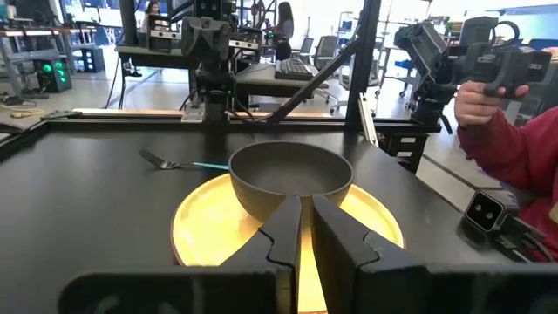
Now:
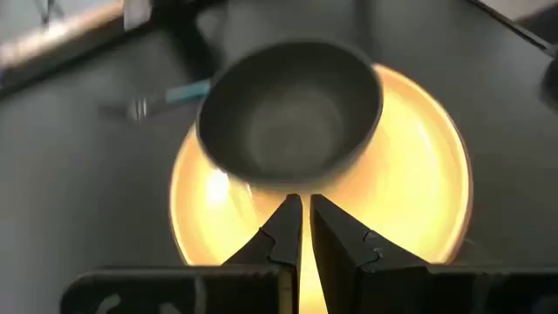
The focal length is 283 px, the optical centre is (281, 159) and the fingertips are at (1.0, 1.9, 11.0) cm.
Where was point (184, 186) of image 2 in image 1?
[185, 214]
